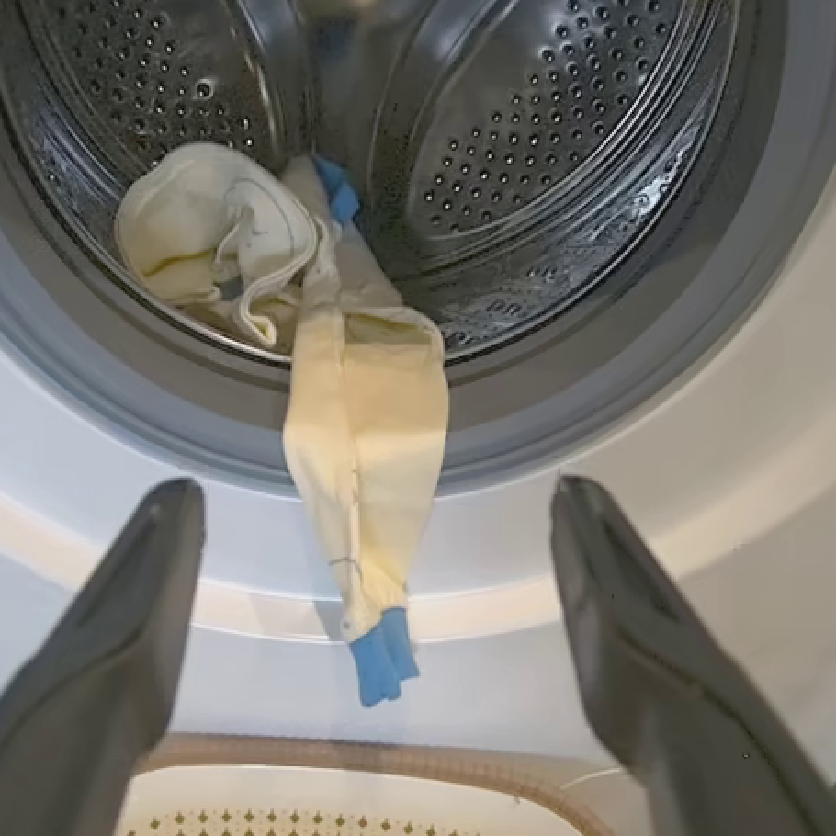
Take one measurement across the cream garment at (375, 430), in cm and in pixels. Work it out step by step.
Real size: about 6.9 cm
Opposite edges: (285, 430), (445, 430)
Size in the image = 445 - 285 = 160 px
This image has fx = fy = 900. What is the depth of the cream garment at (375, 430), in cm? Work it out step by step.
Depth = focal length * real size / size in the image = 900 * 6.9 / 160 = 38.8 cm
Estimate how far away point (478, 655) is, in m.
0.440
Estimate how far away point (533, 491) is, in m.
0.405
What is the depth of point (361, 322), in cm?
47.1
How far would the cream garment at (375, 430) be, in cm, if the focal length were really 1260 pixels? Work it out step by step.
Depth = focal length * real size / size in the image = 1260 * 6.9 / 160 = 54.3 cm
